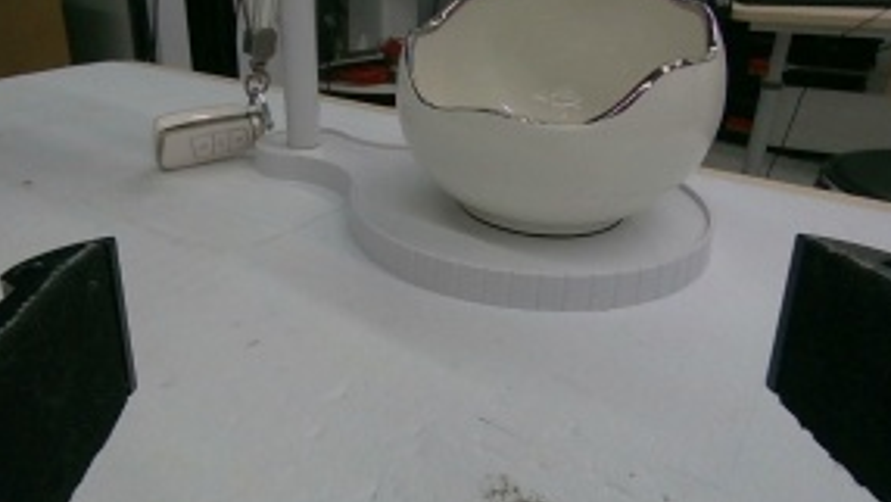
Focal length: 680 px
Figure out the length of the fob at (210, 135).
Approx. 69 mm
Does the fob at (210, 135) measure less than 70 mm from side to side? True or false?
True
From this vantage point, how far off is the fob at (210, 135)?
Approx. 406 mm
